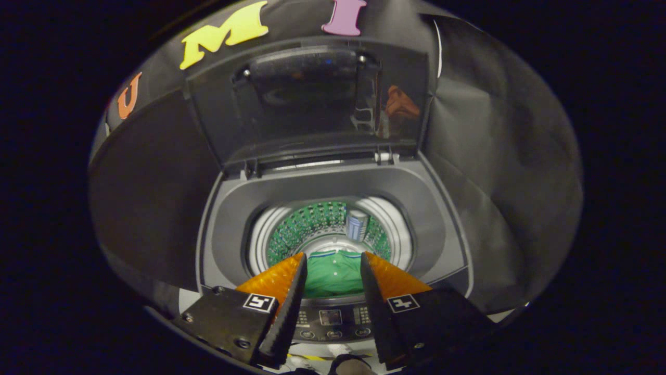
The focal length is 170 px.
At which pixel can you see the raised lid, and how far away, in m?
[312, 104], 0.206 m

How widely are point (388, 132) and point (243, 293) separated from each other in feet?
0.98

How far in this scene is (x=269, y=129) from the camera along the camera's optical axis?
22.3 centimetres

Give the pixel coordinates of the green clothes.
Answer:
(333, 273)

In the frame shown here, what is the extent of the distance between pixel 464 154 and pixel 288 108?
22.63 inches

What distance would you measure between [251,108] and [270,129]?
52mm

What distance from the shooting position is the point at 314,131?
24.1 cm

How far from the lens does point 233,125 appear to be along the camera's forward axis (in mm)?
200

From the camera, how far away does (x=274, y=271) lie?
0.11m

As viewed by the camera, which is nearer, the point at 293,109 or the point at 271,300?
the point at 271,300

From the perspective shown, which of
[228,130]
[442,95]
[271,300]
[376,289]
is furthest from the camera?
[442,95]

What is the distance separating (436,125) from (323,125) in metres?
0.51

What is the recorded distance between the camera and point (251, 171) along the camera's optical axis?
0.26 metres

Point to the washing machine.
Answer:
(333,187)

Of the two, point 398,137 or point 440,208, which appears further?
point 398,137

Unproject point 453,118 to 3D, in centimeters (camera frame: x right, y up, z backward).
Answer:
(41.1, 29.0, -43.1)

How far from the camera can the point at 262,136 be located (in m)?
0.23

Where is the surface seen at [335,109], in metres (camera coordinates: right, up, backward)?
(-0.003, 0.134, -0.217)

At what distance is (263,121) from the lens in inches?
8.26

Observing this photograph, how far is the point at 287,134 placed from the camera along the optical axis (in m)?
0.23
